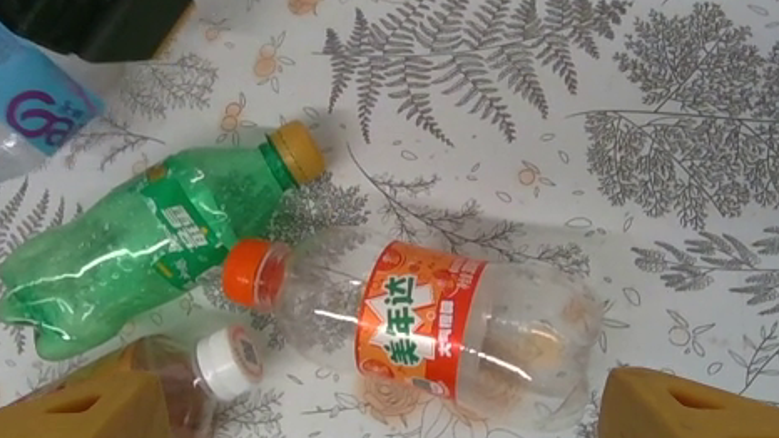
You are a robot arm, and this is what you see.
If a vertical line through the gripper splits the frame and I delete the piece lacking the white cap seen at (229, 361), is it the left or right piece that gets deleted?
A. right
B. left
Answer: A. right
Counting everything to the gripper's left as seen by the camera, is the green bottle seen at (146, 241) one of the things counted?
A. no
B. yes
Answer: B. yes
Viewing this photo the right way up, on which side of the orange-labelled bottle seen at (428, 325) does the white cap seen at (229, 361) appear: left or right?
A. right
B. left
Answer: B. left
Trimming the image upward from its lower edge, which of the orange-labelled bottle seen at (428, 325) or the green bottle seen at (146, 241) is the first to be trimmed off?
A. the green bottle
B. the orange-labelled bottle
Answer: B. the orange-labelled bottle
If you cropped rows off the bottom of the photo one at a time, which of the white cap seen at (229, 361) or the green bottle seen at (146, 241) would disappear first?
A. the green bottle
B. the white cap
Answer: B. the white cap
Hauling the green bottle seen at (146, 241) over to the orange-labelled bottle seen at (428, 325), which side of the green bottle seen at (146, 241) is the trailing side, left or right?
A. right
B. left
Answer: B. left
